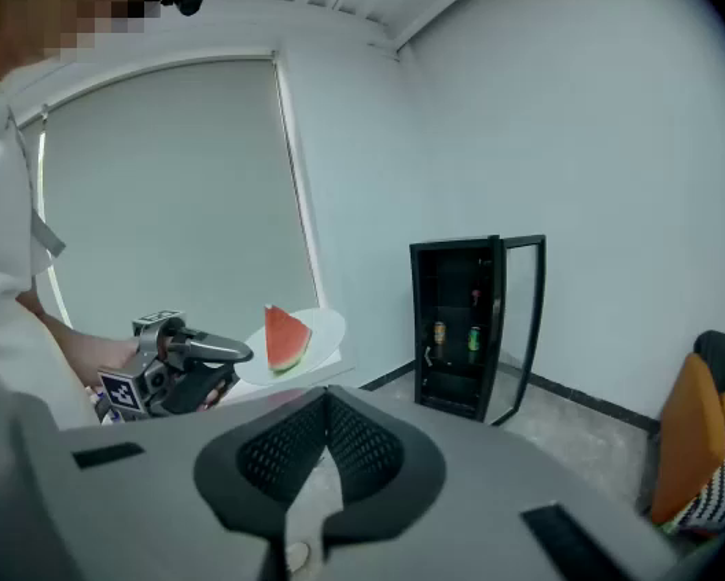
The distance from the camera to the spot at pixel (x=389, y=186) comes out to 117.6 cm.
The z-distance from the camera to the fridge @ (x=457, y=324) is 104.1 cm.
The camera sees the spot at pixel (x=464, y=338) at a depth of 103.0 cm.
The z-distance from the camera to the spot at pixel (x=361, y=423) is 7.5 cm.
